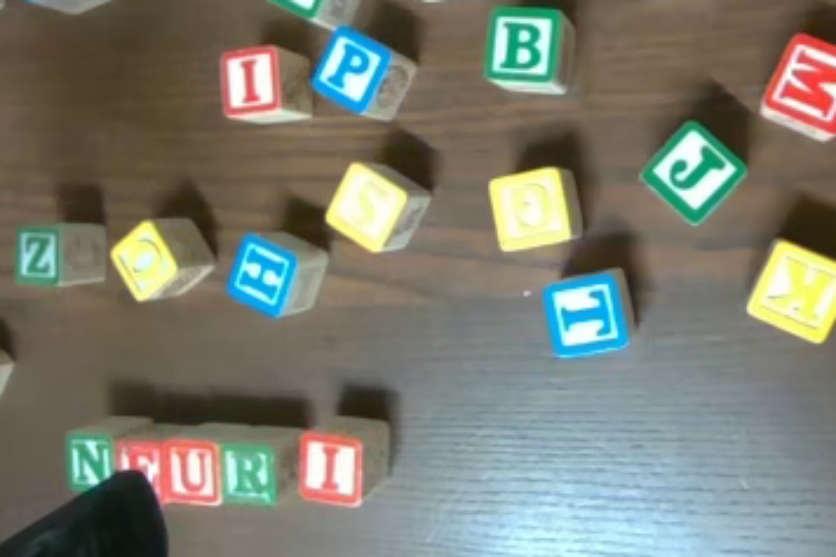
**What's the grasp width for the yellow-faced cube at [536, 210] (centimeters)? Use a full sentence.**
The physical width of the yellow-faced cube at [536, 210] comes out to 3 cm.

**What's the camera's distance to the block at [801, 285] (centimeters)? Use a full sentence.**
The z-distance from the camera to the block at [801, 285] is 28 cm.

